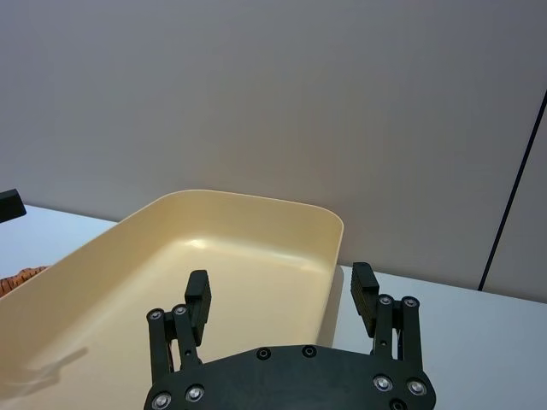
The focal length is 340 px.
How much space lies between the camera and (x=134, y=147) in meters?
0.480

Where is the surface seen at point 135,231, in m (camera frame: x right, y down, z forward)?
(-0.171, 0.032, 0.410)

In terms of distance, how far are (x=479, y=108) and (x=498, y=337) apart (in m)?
0.245

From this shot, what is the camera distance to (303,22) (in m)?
0.360

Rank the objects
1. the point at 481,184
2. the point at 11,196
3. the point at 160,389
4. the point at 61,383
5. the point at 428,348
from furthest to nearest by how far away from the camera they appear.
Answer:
1. the point at 481,184
2. the point at 428,348
3. the point at 61,383
4. the point at 11,196
5. the point at 160,389

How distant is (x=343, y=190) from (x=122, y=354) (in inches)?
11.86

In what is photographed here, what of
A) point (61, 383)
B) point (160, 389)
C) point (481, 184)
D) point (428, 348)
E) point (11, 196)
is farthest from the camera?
point (481, 184)

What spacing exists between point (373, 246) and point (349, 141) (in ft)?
0.471

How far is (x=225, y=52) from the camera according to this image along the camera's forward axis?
39.5cm

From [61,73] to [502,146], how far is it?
565 mm

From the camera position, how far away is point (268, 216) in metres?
0.448

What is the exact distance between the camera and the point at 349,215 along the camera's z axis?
17.10 inches

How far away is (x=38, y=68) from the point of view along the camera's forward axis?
469mm

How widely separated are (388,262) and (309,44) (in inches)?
11.33

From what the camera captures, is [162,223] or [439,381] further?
[162,223]

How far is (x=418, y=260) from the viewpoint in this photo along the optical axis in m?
0.432

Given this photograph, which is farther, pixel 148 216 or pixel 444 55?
pixel 148 216

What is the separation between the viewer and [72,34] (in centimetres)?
43.6

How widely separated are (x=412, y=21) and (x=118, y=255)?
40.4 cm

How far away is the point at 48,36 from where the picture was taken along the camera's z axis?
0.445m

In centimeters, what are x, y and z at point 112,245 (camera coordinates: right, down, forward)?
(-18.3, 4.6, 37.6)

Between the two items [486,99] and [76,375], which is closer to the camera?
[76,375]

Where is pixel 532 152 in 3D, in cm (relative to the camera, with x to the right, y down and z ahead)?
(27.3, -5.6, 35.3)
